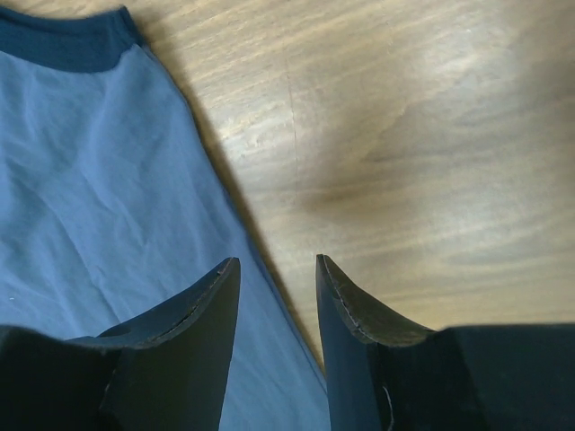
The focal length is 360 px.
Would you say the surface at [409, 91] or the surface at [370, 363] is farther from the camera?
I'd go with the surface at [409, 91].
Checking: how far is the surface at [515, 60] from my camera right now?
Close to 137 millimeters.
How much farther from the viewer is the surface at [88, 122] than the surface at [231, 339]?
About 67 millimeters.
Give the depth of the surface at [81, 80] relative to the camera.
The surface at [81, 80] sits about 183 millimeters away.
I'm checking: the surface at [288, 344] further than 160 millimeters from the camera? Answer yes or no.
yes
